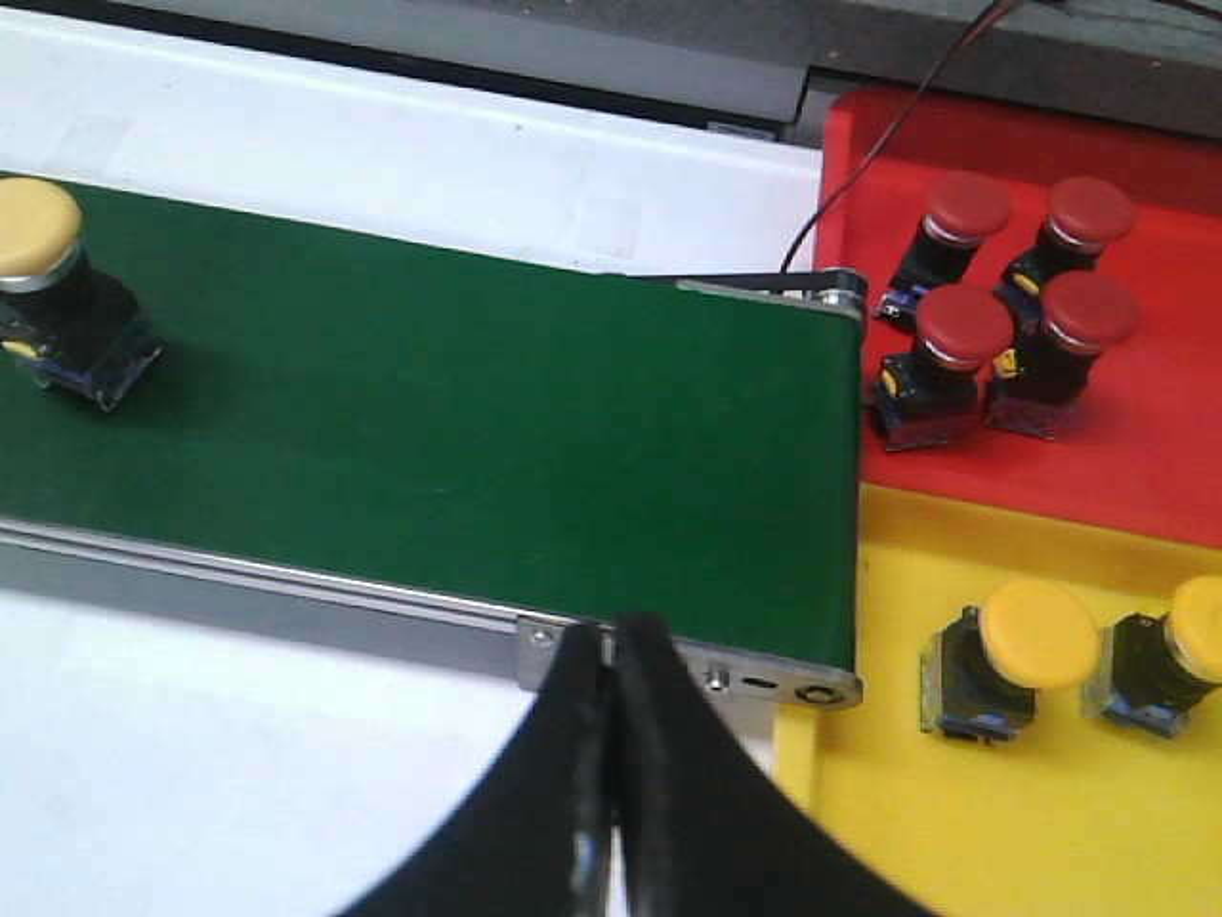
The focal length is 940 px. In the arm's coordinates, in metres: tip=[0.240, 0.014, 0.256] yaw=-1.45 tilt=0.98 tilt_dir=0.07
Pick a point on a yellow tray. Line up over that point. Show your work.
Yellow tray: at (1089, 816)
Where the gripper would land: below the image
Gap right in the image ~ 0.185 m
Gap up in the image ~ 0.045 m
Image right, in the arm's axes = (cos(yaw), sin(yaw)) = (cos(-1.45), sin(-1.45)) = (0.121, -0.993)
Image up, in the arm's axes = (-sin(yaw), cos(yaw)) = (0.993, 0.121)
Move = gap right * image right + gap up * image up = 0.185 * (0.121, -0.993) + 0.045 * (0.993, 0.121) = (0.067, -0.178) m
New position = tip + move = (0.240, 0.014) + (0.067, -0.178) = (0.307, -0.164) m
Distance to move = sqrt(0.067**2 + (-0.178)**2) = 0.190 m
Lined up already (within 0.02 m)? 0.190 >= 0.02, so no
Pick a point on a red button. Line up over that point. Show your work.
Red button: at (965, 201)
Where the gripper would land: below the image
Gap right in the image ~ 0.161 m
Gap up in the image ~ 0.276 m
Image right, in the arm's axes = (cos(yaw), sin(yaw)) = (cos(-1.45), sin(-1.45)) = (0.121, -0.993)
Image up, in the arm's axes = (-sin(yaw), cos(yaw)) = (0.993, 0.121)
Move = gap right * image right + gap up * image up = 0.161 * (0.121, -0.993) + 0.276 * (0.993, 0.121) = (0.294, -0.126) m
New position = tip + move = (0.240, 0.014) + (0.294, -0.126) = (0.534, -0.112) m
Distance to move = sqrt(0.294**2 + (-0.126)**2) = 0.320 m
Lined up already (within 0.02 m)? 0.320 >= 0.02, so no
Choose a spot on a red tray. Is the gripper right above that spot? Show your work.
Red tray: at (1138, 467)
Where the gripper would land: below the image
Gap right in the image ~ 0.251 m
Gap up in the image ~ 0.194 m
Image right, in the arm's axes = (cos(yaw), sin(yaw)) = (cos(-1.45), sin(-1.45)) = (0.121, -0.993)
Image up, in the arm's axes = (-sin(yaw), cos(yaw)) = (0.993, 0.121)
Move = gap right * image right + gap up * image up = 0.251 * (0.121, -0.993) + 0.194 * (0.993, 0.121) = (0.223, -0.226) m
New position = tip + move = (0.240, 0.014) + (0.223, -0.226) = (0.463, -0.212) m
Distance to move = sqrt(0.223**2 + (-0.226)**2) = 0.317 m
Lined up (within 0.02 m)? 0.317 >= 0.02, so no
